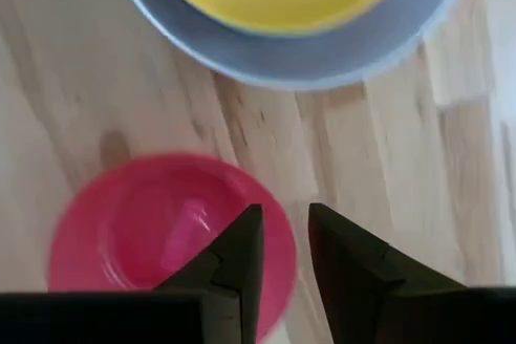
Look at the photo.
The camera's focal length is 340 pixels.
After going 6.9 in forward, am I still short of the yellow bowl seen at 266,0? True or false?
False

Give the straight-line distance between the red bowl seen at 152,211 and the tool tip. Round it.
5 in

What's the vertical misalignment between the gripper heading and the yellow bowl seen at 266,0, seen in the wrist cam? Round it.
Up: 3 in

